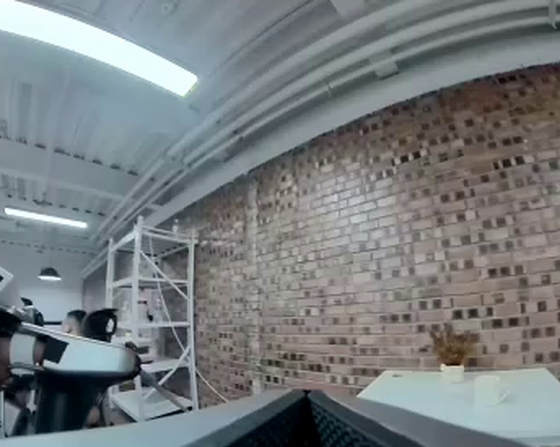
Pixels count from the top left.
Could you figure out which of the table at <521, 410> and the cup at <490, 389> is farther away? the cup
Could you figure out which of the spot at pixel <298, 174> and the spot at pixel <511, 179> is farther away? the spot at pixel <298, 174>
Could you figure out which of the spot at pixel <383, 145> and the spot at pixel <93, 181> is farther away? the spot at pixel <93, 181>
